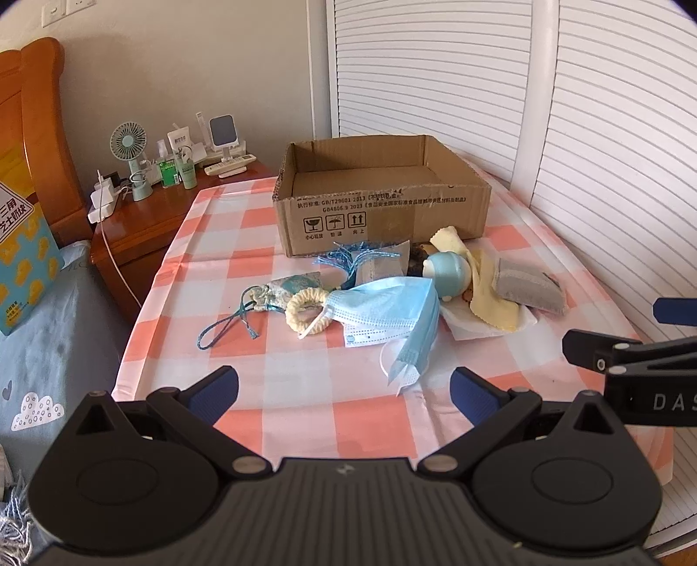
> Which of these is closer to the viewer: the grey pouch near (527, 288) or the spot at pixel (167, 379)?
the spot at pixel (167, 379)
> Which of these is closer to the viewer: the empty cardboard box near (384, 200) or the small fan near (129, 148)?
the empty cardboard box
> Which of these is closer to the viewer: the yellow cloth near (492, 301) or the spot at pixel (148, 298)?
the yellow cloth near (492, 301)
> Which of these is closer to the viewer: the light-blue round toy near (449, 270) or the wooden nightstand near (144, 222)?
the light-blue round toy
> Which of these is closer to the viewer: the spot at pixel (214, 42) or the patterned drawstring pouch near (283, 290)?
the patterned drawstring pouch near (283, 290)
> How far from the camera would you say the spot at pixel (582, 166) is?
37.8 cm
